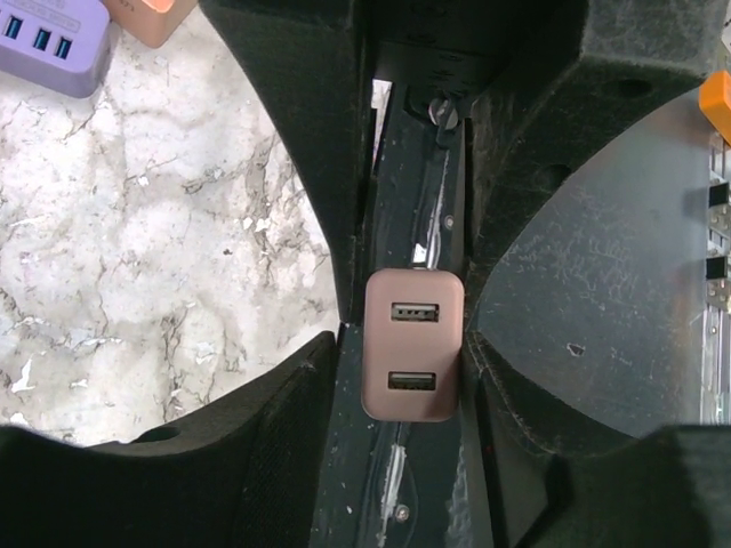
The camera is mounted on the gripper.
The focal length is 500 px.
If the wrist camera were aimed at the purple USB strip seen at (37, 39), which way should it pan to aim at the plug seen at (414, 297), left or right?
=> right
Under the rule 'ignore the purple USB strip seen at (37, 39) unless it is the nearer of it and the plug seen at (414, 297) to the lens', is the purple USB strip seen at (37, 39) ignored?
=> yes
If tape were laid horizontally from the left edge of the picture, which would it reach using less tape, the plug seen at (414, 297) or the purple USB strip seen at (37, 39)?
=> the purple USB strip
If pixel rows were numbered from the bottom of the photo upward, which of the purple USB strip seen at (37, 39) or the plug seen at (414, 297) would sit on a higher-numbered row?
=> the purple USB strip
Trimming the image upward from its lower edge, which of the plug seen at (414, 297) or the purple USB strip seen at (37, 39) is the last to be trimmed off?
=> the purple USB strip
